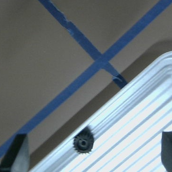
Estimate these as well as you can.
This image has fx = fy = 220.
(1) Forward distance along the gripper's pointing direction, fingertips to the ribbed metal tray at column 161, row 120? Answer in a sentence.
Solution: The forward distance from the fingertips along the tool axis to the ribbed metal tray at column 161, row 120 is 0.065 m.
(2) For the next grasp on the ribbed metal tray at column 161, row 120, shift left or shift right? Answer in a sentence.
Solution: Horizontally, the ribbed metal tray at column 161, row 120 is offset from the gripper to the right.
